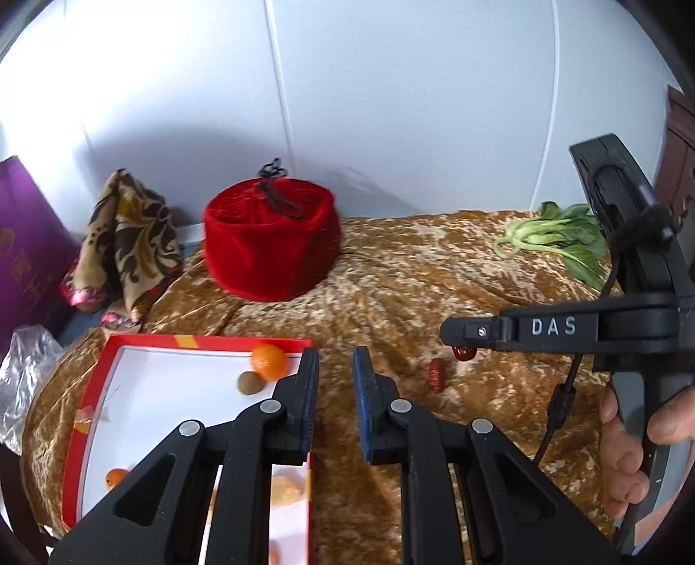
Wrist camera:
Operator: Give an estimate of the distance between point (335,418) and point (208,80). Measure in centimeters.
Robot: Approximately 41.7 cm.
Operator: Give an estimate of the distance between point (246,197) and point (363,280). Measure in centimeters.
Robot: Approximately 16.2 cm.
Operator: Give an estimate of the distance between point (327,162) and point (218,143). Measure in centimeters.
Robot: Approximately 16.1 cm.
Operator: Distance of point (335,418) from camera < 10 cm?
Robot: no
